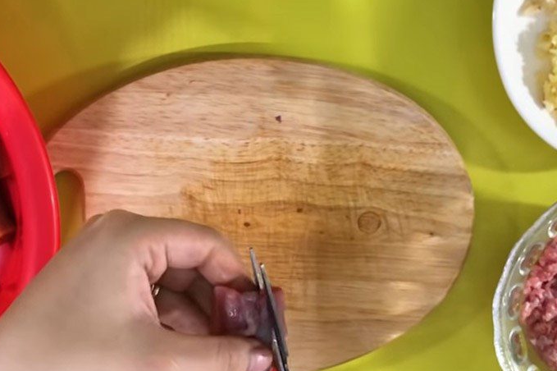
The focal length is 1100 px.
Would the wooden cutting board at pixel (x=292, y=186) make it through a 17 cm-wide passage? Answer in JSON.
=> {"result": false}
Taking depth into account, what's the distance between the wooden cutting board at pixel (x=292, y=186) and the metal scissor blade at pixel (x=274, y=313), in centimeters? Answer in JSON.
=> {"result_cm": 12.7}
Which is more close to camera, the metal scissor blade at pixel (x=274, y=313) or the wooden cutting board at pixel (x=292, y=186)? Answer in JSON.
=> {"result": "metal scissor blade"}
